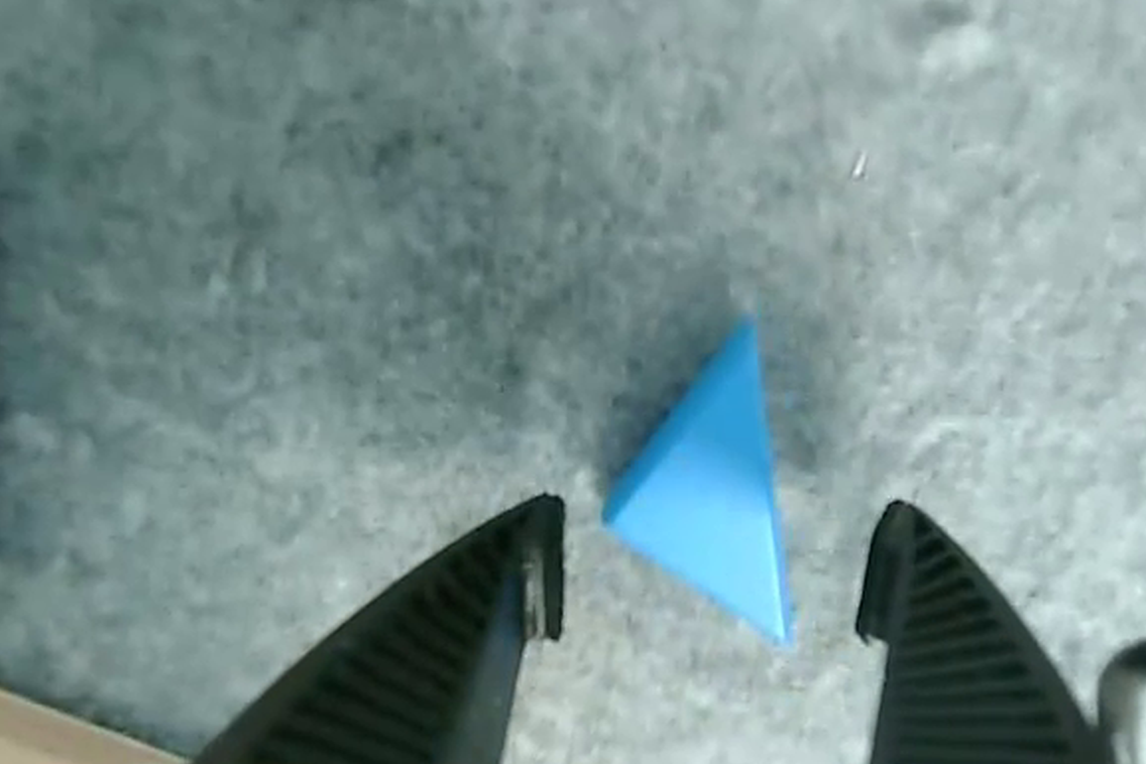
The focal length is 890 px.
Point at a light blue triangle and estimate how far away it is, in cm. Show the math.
Pixel: (714, 485)
Endpoints: (607, 500), (773, 480)
Size in pixels = √((773 − 607)² + (500 − 480)²) = 167 px
True size ≈ 2.4 cm
Distance = focal length × true size ÷ size in pixels = 890 × 2.4 ÷ 167 = 12.8 cm
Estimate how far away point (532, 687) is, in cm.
14.1
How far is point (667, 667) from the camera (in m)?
0.14
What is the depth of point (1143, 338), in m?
0.13
